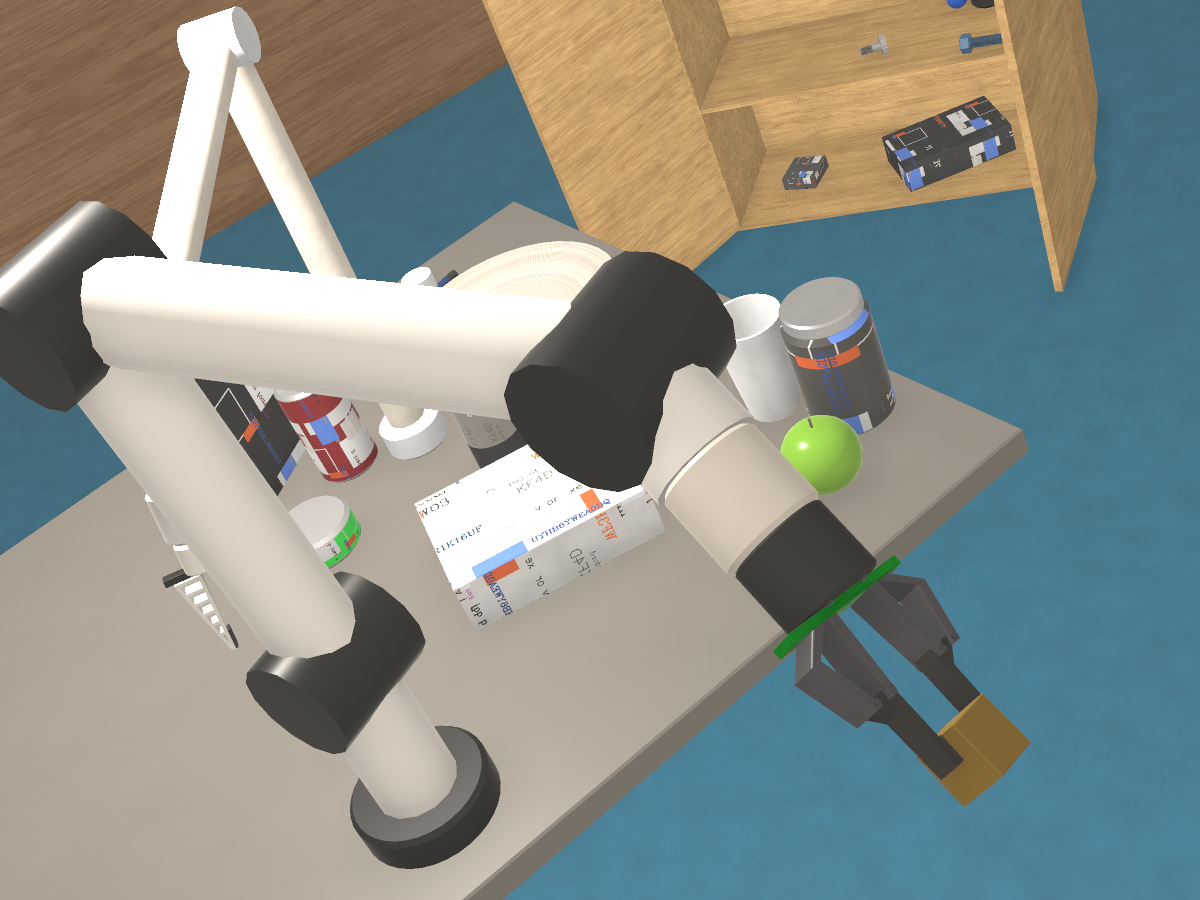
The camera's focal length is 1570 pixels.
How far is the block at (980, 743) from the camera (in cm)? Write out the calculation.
True span ≈ 4.7 cm
Edge pixels: (941, 783), (1006, 718)
Span in the image = √((1006 - 941)² + (783 - 718)²) = 92 px
Depth = focal length × true span / span in the image = 1570 × 4.7 / 92 = 80.2 cm
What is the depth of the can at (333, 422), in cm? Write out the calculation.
True span ≈ 6.4 cm
Edge pixels: (302, 441), (355, 409)
Span in the image = √((355 - 302)² + (441 - 409)²) = 62 px
Depth = focal length × true span / span in the image = 1570 × 6.4 / 62 = 162.1 cm
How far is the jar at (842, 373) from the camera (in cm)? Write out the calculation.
True span ≈ 14.5 cm
Edge pixels: (811, 281), (863, 432)
Span in the image = √((863 - 811)² + (432 - 281)²) = 160 px
Depth = focal length × true span / span in the image = 1570 × 14.5 / 160 = 142.3 cm
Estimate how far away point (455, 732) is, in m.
1.285
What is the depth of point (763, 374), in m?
1.462
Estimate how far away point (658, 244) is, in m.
3.138
